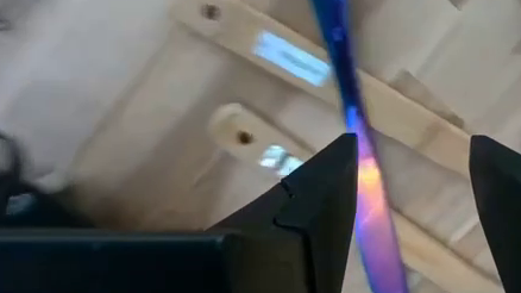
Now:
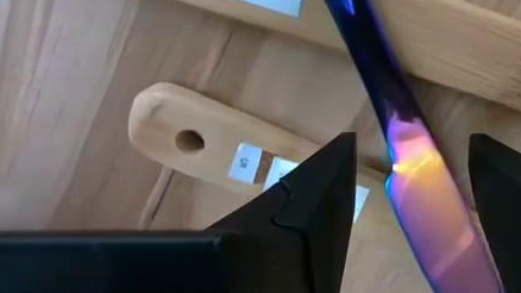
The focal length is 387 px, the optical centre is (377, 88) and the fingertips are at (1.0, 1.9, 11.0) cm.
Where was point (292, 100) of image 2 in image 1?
[305, 128]
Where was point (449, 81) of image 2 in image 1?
[390, 134]
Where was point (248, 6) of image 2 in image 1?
[295, 76]
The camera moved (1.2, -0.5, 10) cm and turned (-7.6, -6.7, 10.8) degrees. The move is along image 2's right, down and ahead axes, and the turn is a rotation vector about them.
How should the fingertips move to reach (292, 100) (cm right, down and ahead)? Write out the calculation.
In image 1: (305, 128)
Lens distortion: small
Corrected for the turn = (305, 128) rotated by (7.6, 6.7, -10.8) degrees = (355, 85)
Parallax in x = 355 − 292 = 63 px
Pixels from centre = 355 − 377 = -22 px
Depth = (focal length × move right − pixels from centre × move ahead) ÷ parallax = (387 × 1.2 − (-22) × 10) ÷ 63 = (464.4 − (-220)) ÷ 63 = 684.4 ÷ 63 = 10.9 cm
Right of the camera = (x − centre x) × depth ÷ focal length = (292 − 377) × 10.9 ÷ 387 = -2.4 cm
Down from the camera = (y − centre y) × depth ÷ focal length = (100 − 88) × 10.9 ÷ 387 = 0.3 cm
From the fingertips = (right, down, depth) − fingertips = (-2.4, 0.3, 10.9) − (1.0, 1.9, 11.0) = (-3.4, -1.6, -0.1) cm
Between the fingers? maybe
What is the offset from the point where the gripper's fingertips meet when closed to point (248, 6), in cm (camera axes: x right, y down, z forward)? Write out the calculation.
In image 1: (295, 76)
Lens distortion: small
Corrected for the turn = (295, 76) rotated by (7.6, 6.7, -10.8) degrees = (335, 36)
Parallax in x = 335 − 248 = 87 px
Pixels from centre = 335 − 377 = -42 px
Depth = (focal length × move right − pixels from centre × move ahead) ÷ parallax = (387 × 1.2 − (-42) × 10) ÷ 87 = (464.4 − (-420)) ÷ 87 = 884.4 ÷ 87 = 10.2 cm
Right of the camera = (x − centre x) × depth ÷ focal length = (248 − 377) × 10.2 ÷ 387 = -3.4 cm
Down from the camera = (y − centre y) × depth ÷ focal length = (6 − 88) × 10.2 ÷ 387 = -2.2 cm
From the fingertips = (right, down, depth) − fingertips = (-3.4, -2.2, 10.2) − (1.0, 1.9, 11.0) = (-4.4, -4.1, -0.8) cm
Between the fingers? no
